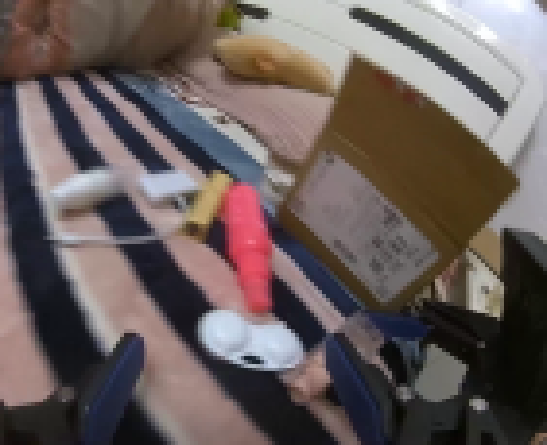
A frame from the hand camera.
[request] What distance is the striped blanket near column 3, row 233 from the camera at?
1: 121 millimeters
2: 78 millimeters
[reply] 1
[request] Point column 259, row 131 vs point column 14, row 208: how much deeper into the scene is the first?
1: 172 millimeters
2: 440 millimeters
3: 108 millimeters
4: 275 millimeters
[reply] 4
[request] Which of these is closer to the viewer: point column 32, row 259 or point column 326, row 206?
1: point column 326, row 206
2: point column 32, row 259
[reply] 2
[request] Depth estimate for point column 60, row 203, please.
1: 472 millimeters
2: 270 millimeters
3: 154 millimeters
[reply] 3
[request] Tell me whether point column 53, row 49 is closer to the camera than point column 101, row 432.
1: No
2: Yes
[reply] 1
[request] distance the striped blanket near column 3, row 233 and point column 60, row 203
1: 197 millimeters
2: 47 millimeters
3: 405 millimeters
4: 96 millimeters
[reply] 2
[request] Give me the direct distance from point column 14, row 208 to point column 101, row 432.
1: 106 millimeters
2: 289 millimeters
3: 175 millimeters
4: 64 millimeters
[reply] 3
